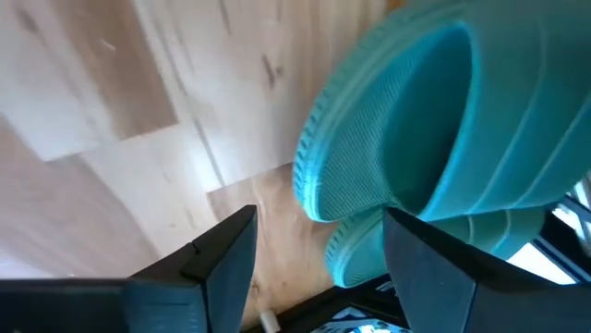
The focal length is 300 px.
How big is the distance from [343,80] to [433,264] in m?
0.07

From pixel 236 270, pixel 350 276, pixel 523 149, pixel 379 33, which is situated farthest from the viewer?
pixel 350 276

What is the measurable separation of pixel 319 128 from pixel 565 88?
9.5 centimetres

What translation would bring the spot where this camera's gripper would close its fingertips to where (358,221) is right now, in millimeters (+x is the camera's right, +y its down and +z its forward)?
(23, 9, 50)

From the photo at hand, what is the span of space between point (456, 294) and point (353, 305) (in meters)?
0.23

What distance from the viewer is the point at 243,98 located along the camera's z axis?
11.6 cm

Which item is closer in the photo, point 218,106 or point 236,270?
point 236,270

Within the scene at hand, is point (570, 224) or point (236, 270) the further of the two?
point (570, 224)

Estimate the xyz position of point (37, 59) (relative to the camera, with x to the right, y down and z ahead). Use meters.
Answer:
(-0.071, -0.030, 0.080)

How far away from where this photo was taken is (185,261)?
0.06 m

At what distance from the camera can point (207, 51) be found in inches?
3.89

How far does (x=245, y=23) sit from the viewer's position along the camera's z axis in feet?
0.32

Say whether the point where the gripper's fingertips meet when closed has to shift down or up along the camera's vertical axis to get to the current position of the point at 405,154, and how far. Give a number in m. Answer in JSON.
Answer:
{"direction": "up", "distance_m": 0.025}

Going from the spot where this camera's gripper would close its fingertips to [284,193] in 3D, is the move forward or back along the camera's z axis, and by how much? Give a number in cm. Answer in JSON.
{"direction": "forward", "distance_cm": 5.5}

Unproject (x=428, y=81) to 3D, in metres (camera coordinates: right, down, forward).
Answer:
(0.051, -0.034, 0.115)

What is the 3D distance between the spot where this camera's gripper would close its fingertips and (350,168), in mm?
29

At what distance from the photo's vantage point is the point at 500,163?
0.413ft

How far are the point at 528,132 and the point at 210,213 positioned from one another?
0.14 meters

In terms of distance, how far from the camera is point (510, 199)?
14.4 centimetres

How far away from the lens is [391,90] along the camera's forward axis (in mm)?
111

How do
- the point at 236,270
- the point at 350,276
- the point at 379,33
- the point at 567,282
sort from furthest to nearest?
the point at 567,282, the point at 350,276, the point at 379,33, the point at 236,270

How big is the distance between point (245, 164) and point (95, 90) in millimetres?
64

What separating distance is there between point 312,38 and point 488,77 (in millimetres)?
64

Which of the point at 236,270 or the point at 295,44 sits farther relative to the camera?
the point at 295,44

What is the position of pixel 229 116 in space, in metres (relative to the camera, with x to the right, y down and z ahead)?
(-0.027, -0.021, 0.118)

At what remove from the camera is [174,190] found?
0.13 m

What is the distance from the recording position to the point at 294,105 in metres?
0.13
